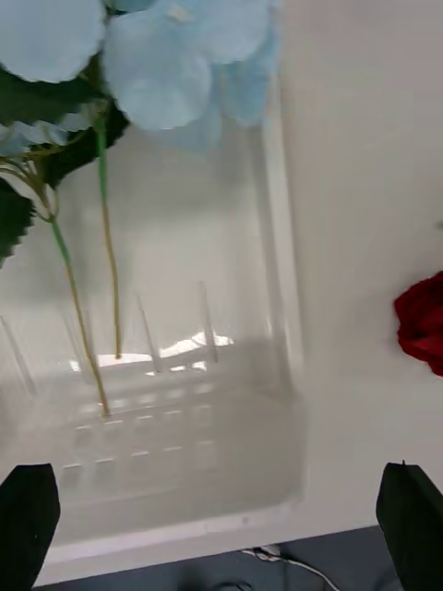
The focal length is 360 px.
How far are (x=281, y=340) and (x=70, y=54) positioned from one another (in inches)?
9.02

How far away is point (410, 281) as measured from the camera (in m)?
0.308

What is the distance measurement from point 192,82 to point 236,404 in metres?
0.240

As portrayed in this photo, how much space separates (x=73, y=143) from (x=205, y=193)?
0.092 metres

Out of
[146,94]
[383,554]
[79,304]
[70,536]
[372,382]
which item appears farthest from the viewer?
[383,554]

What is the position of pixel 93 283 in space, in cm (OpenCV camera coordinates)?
(-9.7, -0.9, 27.9)

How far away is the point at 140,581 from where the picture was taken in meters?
1.480

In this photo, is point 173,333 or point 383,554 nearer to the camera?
point 173,333

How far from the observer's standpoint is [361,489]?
0.387 meters

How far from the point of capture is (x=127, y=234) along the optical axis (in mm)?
268

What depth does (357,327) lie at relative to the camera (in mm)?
320

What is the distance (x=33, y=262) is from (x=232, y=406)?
0.193 m

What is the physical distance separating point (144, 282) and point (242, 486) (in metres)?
0.161

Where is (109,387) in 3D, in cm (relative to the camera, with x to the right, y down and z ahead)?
(-9.4, 7.9, 31.0)

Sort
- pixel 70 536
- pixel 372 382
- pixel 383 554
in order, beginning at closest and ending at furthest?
pixel 70 536
pixel 372 382
pixel 383 554

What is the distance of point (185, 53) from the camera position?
135 millimetres

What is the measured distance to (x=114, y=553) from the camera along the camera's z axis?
0.393m

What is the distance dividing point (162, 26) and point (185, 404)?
0.266 metres

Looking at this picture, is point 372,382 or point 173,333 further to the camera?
point 372,382

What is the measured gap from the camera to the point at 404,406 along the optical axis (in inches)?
13.90

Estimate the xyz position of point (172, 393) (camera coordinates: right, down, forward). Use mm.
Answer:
(-41, 86, 315)

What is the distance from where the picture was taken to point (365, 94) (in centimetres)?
25.7

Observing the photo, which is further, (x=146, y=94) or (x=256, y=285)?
(x=256, y=285)
